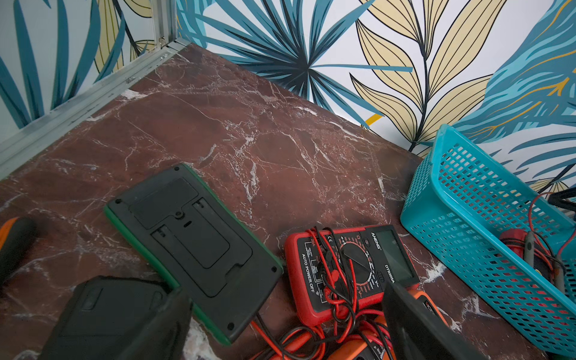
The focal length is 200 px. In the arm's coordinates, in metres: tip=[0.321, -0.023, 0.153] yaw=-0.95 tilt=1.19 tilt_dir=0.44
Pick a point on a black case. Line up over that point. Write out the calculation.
Black case: at (102, 311)
Where the gripper would land: (237, 320)
Offset right in the picture ≈ -0.096 m
Offset up in the picture ≈ 0.001 m
Picture right, in the arm's axes = (cos(yaw), sin(yaw)) = (cos(-0.95), sin(-0.95)) = (0.582, -0.813)
Picture up, in the arm's axes = (-sin(yaw), cos(yaw)) = (0.813, 0.582)
Move = offset right × picture right + offset up × picture up = -0.096 × (0.582, -0.813) + 0.001 × (0.813, 0.582) = (-0.055, 0.079) m
Goal = tip + move = (0.321, -0.023) + (-0.055, 0.079) = (0.266, 0.056) m
Distance to move = √((-0.055)² + 0.079²) = 0.096 m
Already lined up (within 0.02 m)? 0.096 ≥ 0.02, so no
